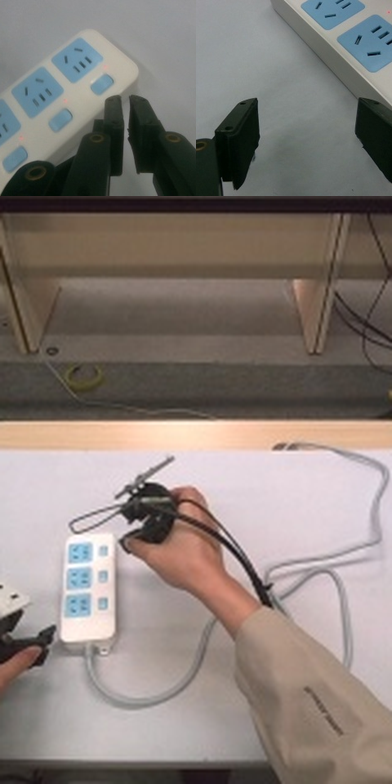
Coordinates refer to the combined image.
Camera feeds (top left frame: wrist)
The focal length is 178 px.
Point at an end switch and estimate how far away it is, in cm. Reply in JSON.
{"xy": [101, 84], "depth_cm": 14.2}
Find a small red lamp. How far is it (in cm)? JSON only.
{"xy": [105, 65], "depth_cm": 14.8}
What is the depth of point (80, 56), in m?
0.153
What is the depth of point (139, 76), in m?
0.174
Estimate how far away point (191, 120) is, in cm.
15.5
